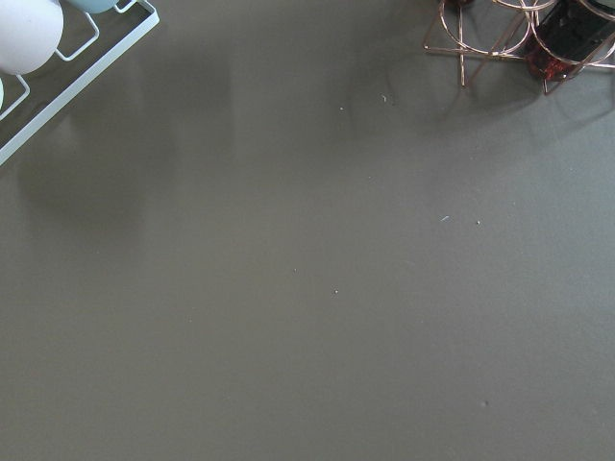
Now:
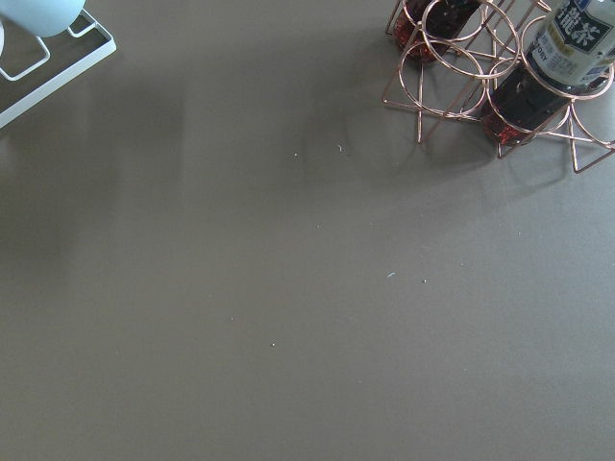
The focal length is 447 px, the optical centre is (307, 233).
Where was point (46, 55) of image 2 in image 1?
[96, 32]
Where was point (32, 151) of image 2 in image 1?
[93, 126]
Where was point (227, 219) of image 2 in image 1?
[281, 176]
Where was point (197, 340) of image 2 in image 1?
[265, 291]
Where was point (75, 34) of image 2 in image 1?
[120, 9]
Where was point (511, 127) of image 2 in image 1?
[558, 60]
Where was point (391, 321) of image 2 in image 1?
[448, 262]
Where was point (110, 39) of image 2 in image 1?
[153, 12]
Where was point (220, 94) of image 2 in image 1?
[263, 56]
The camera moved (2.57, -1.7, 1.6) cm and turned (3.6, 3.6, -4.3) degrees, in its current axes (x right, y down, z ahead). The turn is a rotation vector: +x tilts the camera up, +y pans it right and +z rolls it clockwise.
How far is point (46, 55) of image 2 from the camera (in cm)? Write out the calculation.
In image 1: (96, 32)
Lens distortion: small
Without the rotation = (96, 32) rotated by (-3.6, -3.6, 4.3) degrees = (82, 43)
Disparity in x = 82 - 46 = 36 px
Pixels from centre = 82 - 307 = -225 px
Depth = (focal length × move right - pixels from centre × move ahead) / disparity = (447 × 2.57 - (-225) × 1.6) / 36 = (1148.79 - (-360)) / 36 = 1508.79 / 36 = 41.9 cm
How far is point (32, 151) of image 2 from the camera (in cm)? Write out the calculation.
In image 1: (93, 126)
Lens distortion: small
Without the rotation = (93, 126) rotated by (-3.6, -3.6, 4.3) degrees = (69, 135)
Disparity in x = 69 - 32 = 37 px
Pixels from centre = 69 - 307 = -238 px
Depth = (focal length × move right - pixels from centre × move ahead) / disparity = (447 × 2.57 - (-238) × 1.6) / 37 = (1148.79 - (-380.8)) / 37 = 1529.59 / 37 = 41.3 cm
